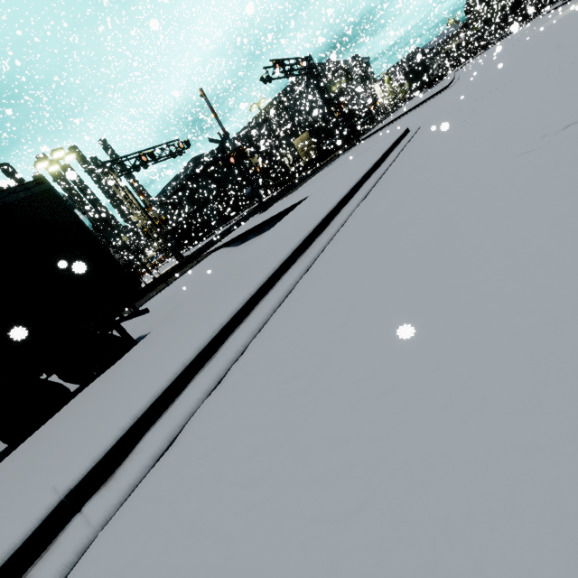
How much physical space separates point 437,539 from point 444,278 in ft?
5.69

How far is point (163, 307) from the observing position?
11.1 metres

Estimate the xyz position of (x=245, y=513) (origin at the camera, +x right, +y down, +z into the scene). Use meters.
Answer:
(-0.23, 1.19, 1.53)

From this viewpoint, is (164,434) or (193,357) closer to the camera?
(164,434)

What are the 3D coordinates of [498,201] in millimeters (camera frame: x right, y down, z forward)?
(2060, -855, 2836)

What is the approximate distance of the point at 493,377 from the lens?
4.58 ft

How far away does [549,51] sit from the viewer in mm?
9406

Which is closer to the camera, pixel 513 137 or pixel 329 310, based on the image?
pixel 329 310

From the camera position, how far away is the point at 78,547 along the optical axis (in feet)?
6.35

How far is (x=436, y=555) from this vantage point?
99 centimetres

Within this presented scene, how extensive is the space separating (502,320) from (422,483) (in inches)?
39.9

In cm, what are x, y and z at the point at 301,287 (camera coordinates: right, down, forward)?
(16, -2, 390)

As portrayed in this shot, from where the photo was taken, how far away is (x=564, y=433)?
1071 millimetres

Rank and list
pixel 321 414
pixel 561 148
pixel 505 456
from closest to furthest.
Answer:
1. pixel 505 456
2. pixel 321 414
3. pixel 561 148

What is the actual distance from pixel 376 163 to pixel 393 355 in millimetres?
7853

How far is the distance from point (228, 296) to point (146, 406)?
2087 millimetres

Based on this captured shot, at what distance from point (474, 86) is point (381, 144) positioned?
20.6 feet

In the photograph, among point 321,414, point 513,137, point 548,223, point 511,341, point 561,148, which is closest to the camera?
point 511,341

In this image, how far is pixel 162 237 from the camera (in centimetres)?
2288

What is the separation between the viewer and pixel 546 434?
3.60ft

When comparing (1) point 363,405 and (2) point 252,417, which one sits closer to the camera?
(1) point 363,405

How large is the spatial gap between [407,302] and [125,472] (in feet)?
8.75

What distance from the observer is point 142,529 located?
1.85 metres
